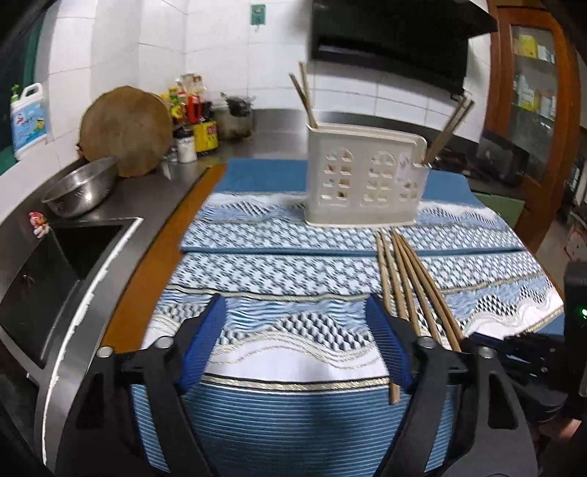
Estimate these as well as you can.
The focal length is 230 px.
[request] whats closer to the camera the surface at (102, 238) or the surface at (233, 168)
Reply in plain English.
[reply] The surface at (102, 238), it seems.
[request] The surface at (466, 131) and the surface at (266, 170): which of them is farther from the lens? Reply in plain English.
[reply] That's the surface at (466, 131).
[request] camera to the surface at (263, 133) distance pls
Reply in plain English.
[reply] 1003 millimetres.
